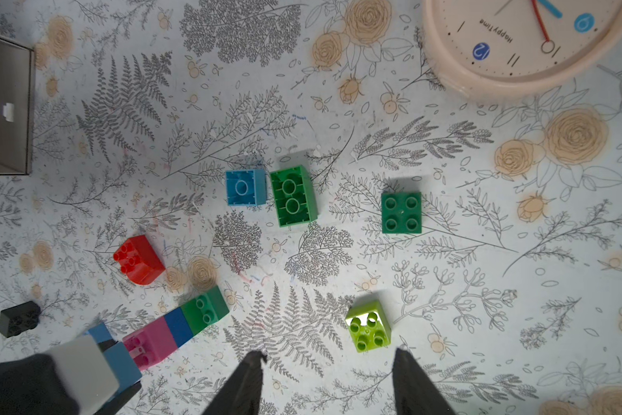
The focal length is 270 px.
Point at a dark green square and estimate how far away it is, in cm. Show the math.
Position in the image: (401, 213)
Edge pixels: (401, 192), (401, 233)
Apparent size = 233 - 192 = 41 px
Real size ≈ 3.1 cm
Depth = focal length · real size / apparent size = 270 · 3.1 / 41 = 20.4 cm
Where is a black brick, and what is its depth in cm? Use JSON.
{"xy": [19, 318], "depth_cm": 36.0}
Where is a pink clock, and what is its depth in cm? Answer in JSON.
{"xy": [525, 30], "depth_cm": 17.4}
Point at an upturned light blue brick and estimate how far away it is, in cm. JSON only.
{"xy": [246, 187], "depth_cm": 25.4}
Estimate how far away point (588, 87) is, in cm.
19.1
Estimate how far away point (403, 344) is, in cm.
24.7
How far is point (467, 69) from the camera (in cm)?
17.8
